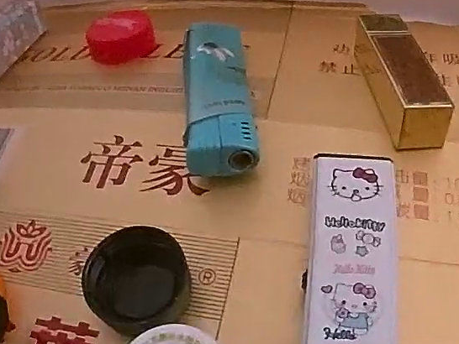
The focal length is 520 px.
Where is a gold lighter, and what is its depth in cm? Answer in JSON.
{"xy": [407, 80], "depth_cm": 15.5}
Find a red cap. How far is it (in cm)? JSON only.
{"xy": [121, 39], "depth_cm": 20.9}
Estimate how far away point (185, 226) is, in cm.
16.1
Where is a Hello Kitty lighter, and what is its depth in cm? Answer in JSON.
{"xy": [354, 282], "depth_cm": 13.0}
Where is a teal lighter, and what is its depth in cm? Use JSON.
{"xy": [218, 97], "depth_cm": 16.8}
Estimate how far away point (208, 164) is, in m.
0.158
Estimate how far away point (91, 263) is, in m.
0.147
